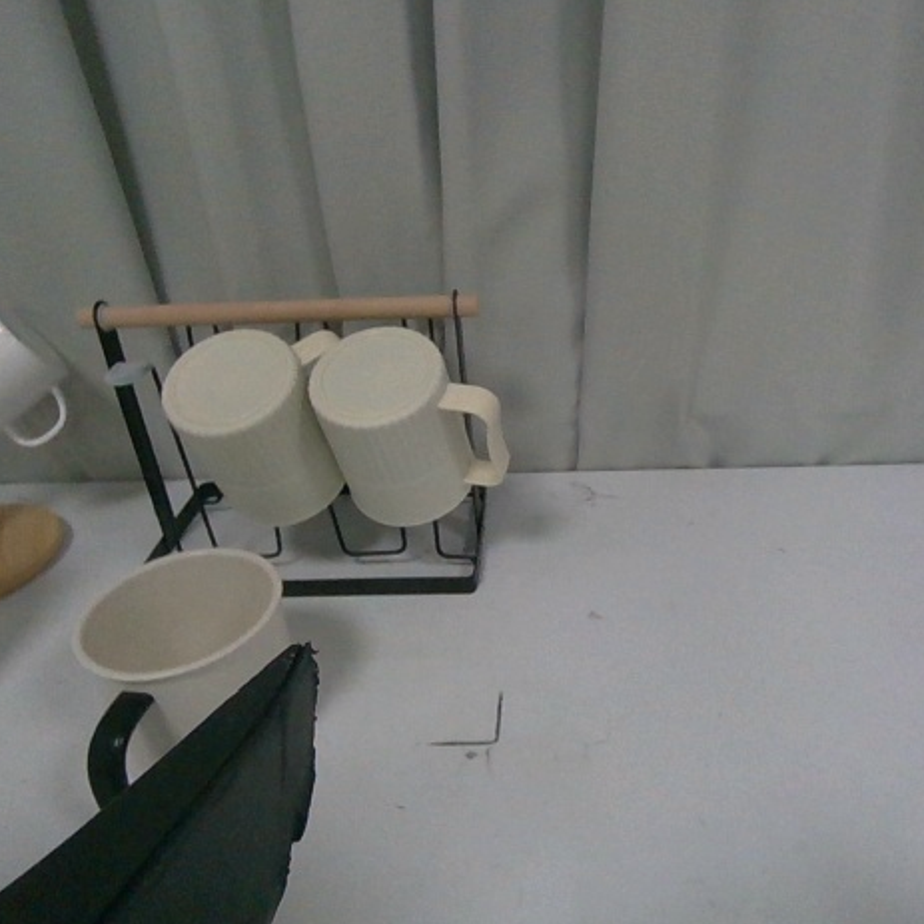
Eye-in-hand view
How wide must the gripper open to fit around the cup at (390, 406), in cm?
8.9 cm
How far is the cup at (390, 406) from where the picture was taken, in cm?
41.5 cm
